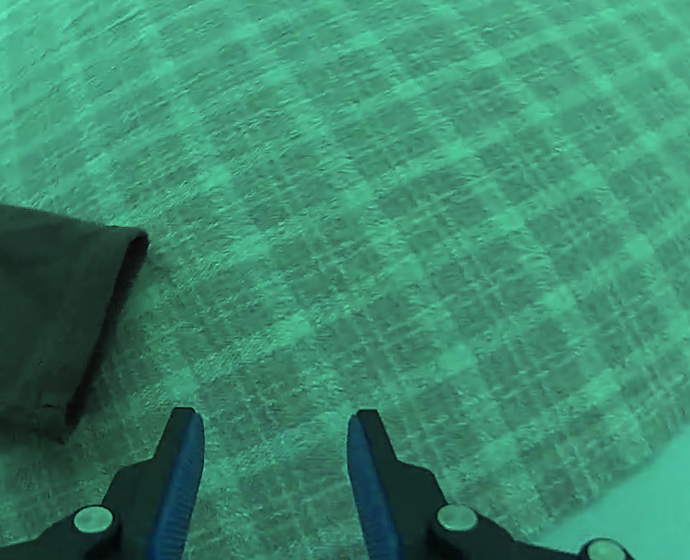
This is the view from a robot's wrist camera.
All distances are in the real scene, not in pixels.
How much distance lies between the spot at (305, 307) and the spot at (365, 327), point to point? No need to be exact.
approx. 1 in
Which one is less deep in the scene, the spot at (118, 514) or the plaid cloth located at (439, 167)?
the spot at (118, 514)
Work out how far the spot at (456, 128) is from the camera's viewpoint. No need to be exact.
approx. 9 in
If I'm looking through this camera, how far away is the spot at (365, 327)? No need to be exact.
approx. 8 in
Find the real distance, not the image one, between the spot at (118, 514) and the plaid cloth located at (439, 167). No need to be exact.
approx. 8 in
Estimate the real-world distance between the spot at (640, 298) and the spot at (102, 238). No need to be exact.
approx. 9 in
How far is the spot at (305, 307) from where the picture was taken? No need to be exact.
approx. 8 in
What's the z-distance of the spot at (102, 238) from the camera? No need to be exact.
approx. 8 in
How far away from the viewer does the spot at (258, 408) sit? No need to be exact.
approx. 8 in
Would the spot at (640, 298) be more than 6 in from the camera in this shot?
yes
